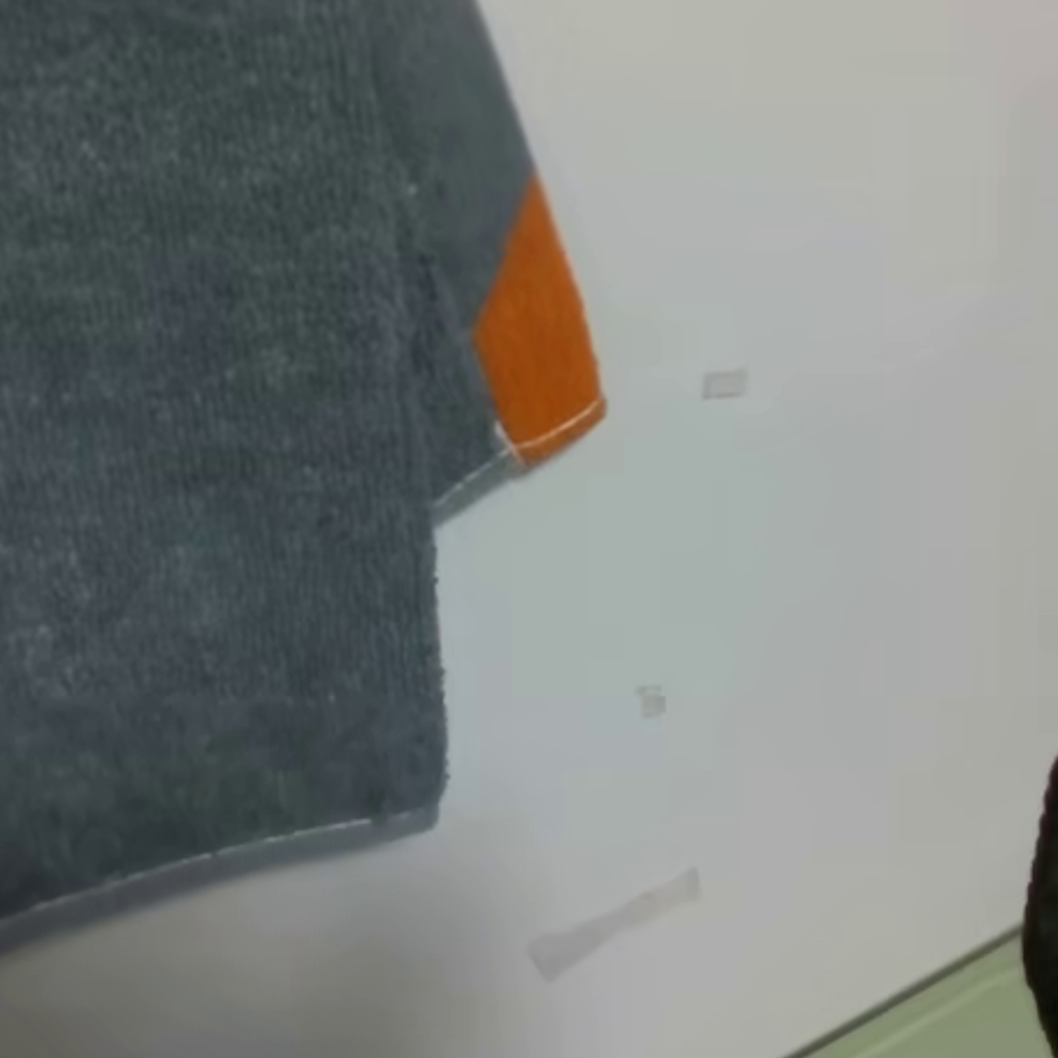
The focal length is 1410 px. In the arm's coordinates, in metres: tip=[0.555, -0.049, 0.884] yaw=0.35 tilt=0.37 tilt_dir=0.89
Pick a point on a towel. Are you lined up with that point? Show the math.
Towel: pixel (75, 418)
Going straight down, the gripper lands at: (193, 527)
Gap right in the image ≈ -0.019 m
Gap up in the image ≈ 0.021 m
Image right, in the arm's axes = (cos(yaw), sin(yaw)) = (cos(0.35), sin(0.35)) = (0.939, 0.343)
Image up, in the arm's axes = (-sin(yaw), cos(yaw)) = (-0.343, 0.939)
Move = gap right × image right + gap up × image up = -0.019 × (0.939, 0.343) + 0.021 × (-0.343, 0.939) = (-0.025, 0.013) m
Target = tip + move = (0.555, -0.049) + (-0.025, 0.013) = (0.530, -0.036) m
Distance to move = √((-0.025)² + 0.013²) = 0.028 m
Lined up (within 0.02 m)? 0.028 ≥ 0.02, so no
